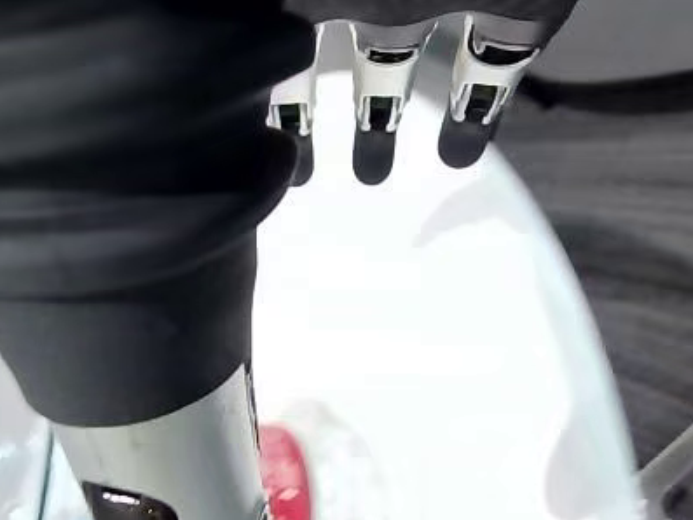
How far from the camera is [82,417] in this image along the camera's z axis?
0.199 ft

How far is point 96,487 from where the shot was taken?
6.6 centimetres

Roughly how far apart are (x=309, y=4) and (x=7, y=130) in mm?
45

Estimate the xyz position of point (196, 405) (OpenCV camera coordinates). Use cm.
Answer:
(-1.9, 1.9, 6.5)

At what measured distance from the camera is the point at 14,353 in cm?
5.7

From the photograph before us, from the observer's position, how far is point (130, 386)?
0.196 feet

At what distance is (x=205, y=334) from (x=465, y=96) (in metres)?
0.106

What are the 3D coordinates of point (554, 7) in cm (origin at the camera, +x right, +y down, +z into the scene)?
(3.2, -3.9, 8.7)

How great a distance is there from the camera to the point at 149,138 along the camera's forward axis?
48 mm

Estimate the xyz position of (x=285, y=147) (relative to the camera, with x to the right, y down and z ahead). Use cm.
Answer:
(-0.8, -1.4, 6.5)

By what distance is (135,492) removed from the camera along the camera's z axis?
6.6cm

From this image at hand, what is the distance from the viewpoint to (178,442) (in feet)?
0.215

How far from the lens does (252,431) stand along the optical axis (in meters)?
0.079

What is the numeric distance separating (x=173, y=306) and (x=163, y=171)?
1.6cm

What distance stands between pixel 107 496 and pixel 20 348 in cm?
2.4

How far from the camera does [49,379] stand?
58 millimetres

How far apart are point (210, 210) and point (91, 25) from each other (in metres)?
0.020
